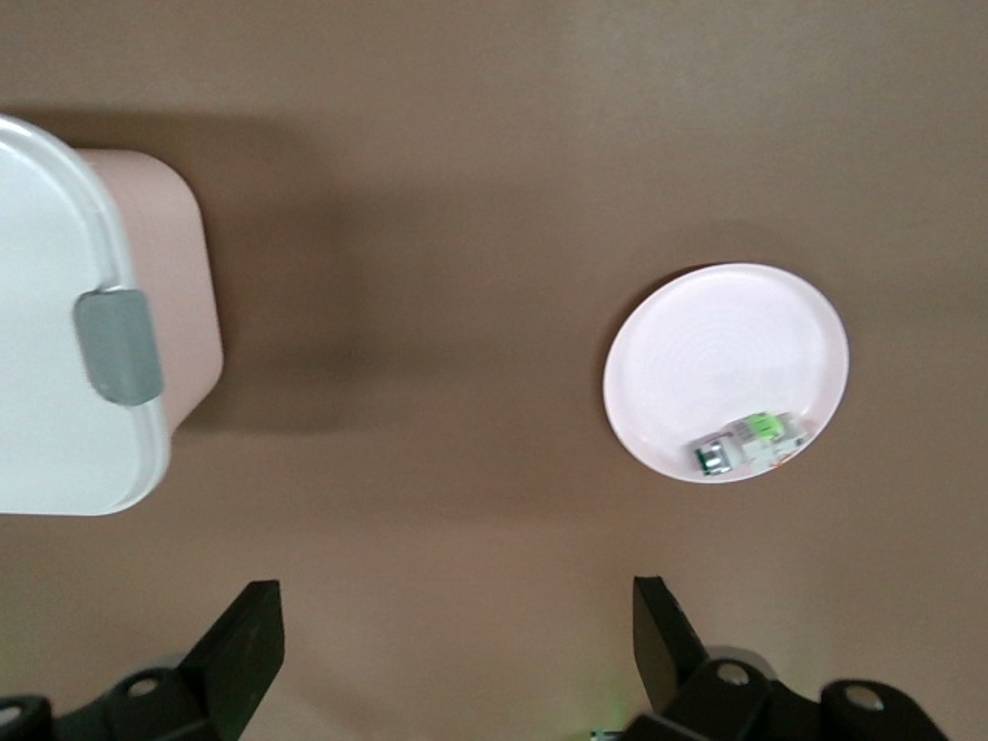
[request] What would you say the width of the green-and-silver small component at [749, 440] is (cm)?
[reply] Around 4.4 centimeters
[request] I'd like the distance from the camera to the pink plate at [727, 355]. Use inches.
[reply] Around 18.4 inches
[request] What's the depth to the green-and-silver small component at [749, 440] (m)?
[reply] Around 0.464 meters
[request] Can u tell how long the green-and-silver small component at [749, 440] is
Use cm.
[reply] Around 8.6 centimeters
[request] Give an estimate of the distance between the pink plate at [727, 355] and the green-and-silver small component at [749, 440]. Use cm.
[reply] Around 6.8 centimeters
